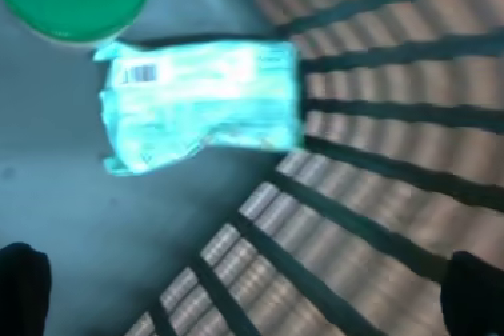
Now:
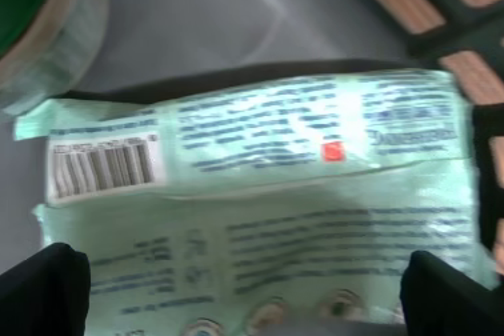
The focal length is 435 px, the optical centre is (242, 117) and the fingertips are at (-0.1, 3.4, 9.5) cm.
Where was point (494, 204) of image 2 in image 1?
[309, 103]
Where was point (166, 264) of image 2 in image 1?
[163, 117]
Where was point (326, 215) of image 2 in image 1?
[233, 100]
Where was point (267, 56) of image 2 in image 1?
[209, 29]
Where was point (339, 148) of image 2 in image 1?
[240, 72]
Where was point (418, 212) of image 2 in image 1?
[271, 100]
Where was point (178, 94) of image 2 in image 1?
[170, 43]
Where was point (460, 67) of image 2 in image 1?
[297, 41]
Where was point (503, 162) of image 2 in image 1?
[313, 84]
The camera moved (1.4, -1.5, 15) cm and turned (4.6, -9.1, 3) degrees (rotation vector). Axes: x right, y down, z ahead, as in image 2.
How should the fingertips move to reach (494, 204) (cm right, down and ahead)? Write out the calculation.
In image 1: (309, 103)
Lens distortion: small
With the camera's turn undone = (309, 103) rotated by (-4.6, 9.1, -3) degrees = (382, 133)
Shift in x = 382 - 494 = -112 px
Pixels from centre = 382 - 242 = 140 px
Depth = (focal length * move right - pixels from centre * move ahead) / shift = (435 * 1.4 - 140 * 15) / (-112) = (609 - 2100) / (-112) = -1491 / (-112) = 13.3 cm
Right of the camera = (x - centre x) * depth / focal length = (494 - 242) * 13.3 / 435 = 7.7 cm
Down from the camera = (y - centre y) * depth / focal length = (204 - 117) * 13.3 / 435 = 2.7 cm
Offset = (right, down, depth) - fingertips = (7.7, 2.7, 13.3) - (-0.1, 3.4, 9.5) = (7.8, -0.7, 3.8) cm
Is that point where the fingertips would close? no
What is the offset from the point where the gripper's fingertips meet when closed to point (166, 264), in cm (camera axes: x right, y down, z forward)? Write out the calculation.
In image 1: (163, 117)
Lens distortion: small
With the camera's turn undone = (163, 117) rotated by (-4.6, 9.1, -3) degrees = (234, 154)
Shift in y = 154 - 264 = -110 px
Pixels from centre = 154 - 117 = 37 px
Depth = (focal length * move down - pixels from centre * move ahead) / shift = (435 * (-1.5) - 37 * 15) / (-110) = (-652.5 - 555) / (-110) = -1207.5 / (-110) = 11.0 cm
Right of the camera = (x - centre x) * depth / focal length = (166 - 242) * 11.0 / 435 = -1.9 cm
Down from the camera = (y - centre y) * depth / focal length = (264 - 117) * 11.0 / 435 = 3.7 cm
Offset = (right, down, depth) - fingertips = (-1.9, 3.7, 11.0) - (-0.1, 3.4, 9.5) = (-1.8, 0.3, 1.5) cm
Is that point where the fingertips would close? maybe
